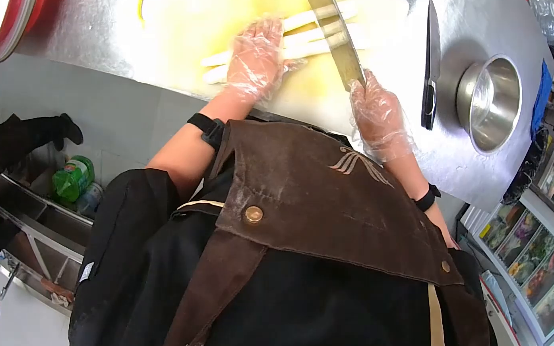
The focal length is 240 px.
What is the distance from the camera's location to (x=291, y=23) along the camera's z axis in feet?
1.166

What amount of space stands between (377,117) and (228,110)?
203 mm

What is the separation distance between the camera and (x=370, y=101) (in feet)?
0.953

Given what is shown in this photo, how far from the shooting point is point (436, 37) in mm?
398

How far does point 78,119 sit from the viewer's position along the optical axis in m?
1.088

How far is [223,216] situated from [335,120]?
1.164 ft

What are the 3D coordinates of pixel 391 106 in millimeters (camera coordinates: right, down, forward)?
(150, -85, 284)

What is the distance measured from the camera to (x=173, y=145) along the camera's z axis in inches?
11.91

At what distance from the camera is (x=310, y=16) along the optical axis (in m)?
0.348

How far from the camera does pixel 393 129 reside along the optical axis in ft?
0.925

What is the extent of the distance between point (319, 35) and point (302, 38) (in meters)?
0.031

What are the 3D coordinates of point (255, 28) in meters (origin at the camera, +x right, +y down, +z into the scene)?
(-0.033, -0.229, 0.336)

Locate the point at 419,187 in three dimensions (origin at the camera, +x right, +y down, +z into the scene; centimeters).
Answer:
(19.4, 2.1, 29.2)

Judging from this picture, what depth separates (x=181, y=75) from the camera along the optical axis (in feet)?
1.304

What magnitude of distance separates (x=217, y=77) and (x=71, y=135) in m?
1.418

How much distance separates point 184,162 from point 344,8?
372 millimetres

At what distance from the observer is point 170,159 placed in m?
0.295

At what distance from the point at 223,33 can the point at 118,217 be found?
34.2 cm
